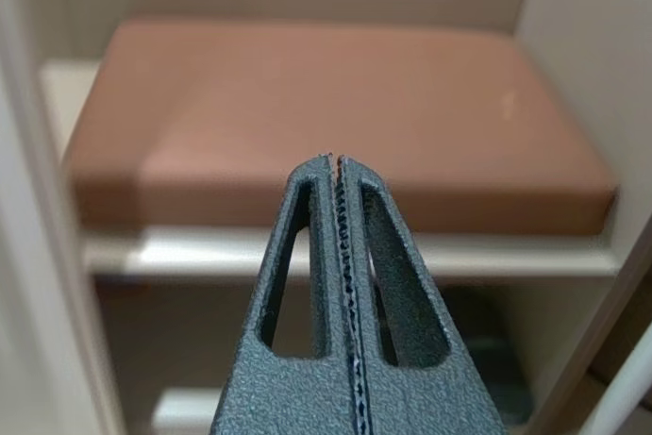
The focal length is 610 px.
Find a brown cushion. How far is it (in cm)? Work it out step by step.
Position in the image: (227, 96)
Edge pixels: (77, 123), (578, 129)
Apparent size = √((578 − 77)² + (129 − 123)²) = 501 px
True size ≈ 68.0 cm
Distance = focal length × true size / apparent size = 610 × 68.0 / 501 = 82.8 cm
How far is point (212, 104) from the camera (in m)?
0.846
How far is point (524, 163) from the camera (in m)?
0.778
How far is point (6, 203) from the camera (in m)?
0.559
